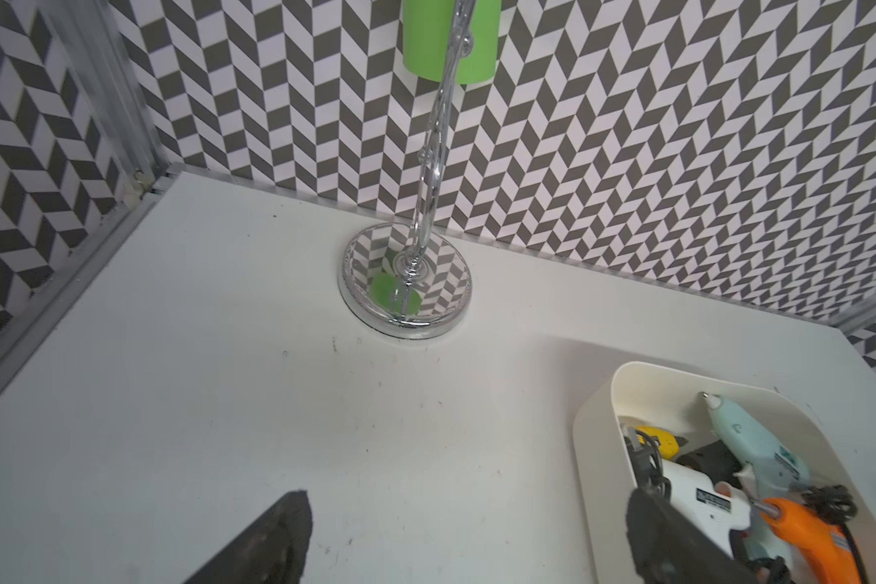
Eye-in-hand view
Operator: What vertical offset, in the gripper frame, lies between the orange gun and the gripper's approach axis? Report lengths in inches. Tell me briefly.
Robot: It's 7.0 inches down.
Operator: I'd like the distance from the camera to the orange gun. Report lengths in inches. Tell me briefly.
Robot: Its depth is about 10.3 inches.
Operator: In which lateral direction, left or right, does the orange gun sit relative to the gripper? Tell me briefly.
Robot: Looks like right.
